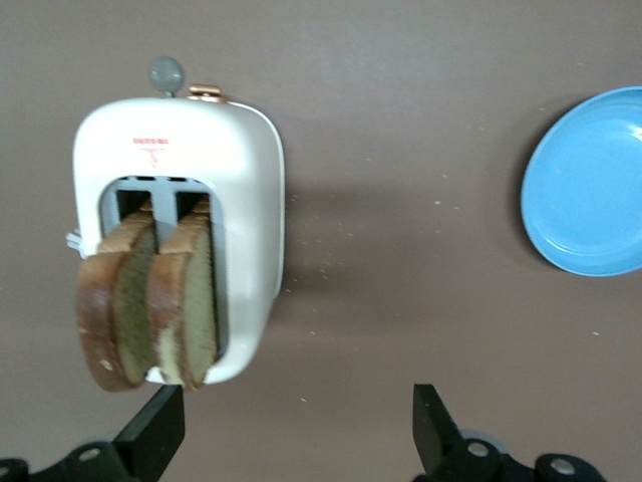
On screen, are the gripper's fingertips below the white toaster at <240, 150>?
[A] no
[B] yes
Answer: [B] yes
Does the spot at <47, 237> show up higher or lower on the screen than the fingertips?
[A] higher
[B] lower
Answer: [A] higher
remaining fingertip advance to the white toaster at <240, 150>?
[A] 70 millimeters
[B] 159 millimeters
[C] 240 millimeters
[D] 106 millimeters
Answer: [D] 106 millimeters
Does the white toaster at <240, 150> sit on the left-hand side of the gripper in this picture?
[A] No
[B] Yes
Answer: [B] Yes
